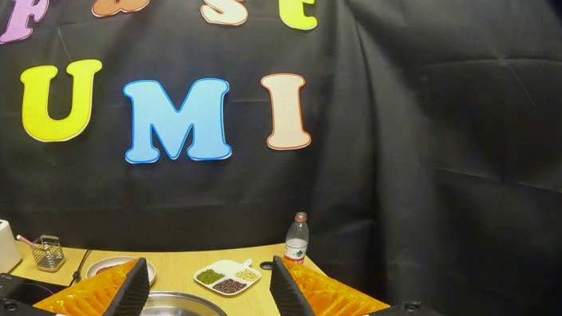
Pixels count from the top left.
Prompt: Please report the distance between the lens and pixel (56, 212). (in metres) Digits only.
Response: 0.611

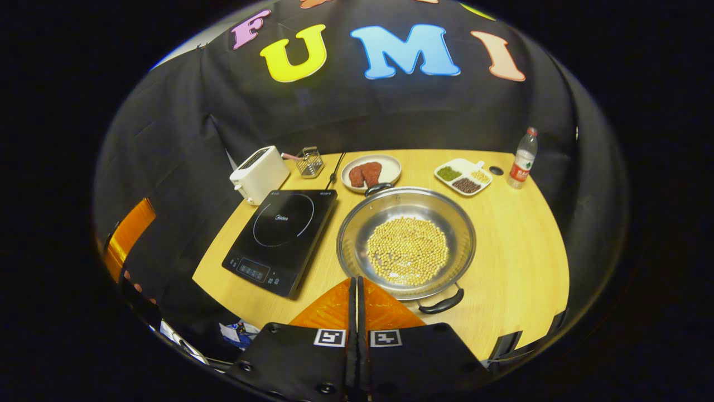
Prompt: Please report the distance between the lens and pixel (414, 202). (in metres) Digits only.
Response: 0.431

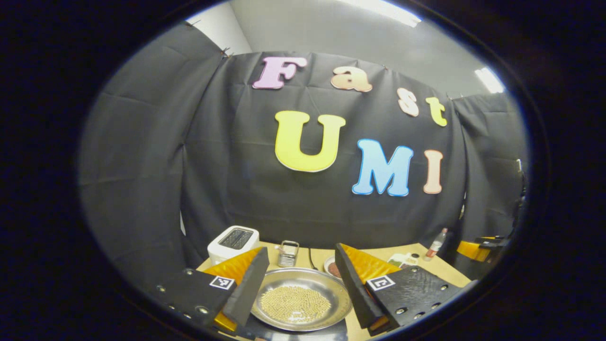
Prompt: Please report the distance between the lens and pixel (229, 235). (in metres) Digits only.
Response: 0.481

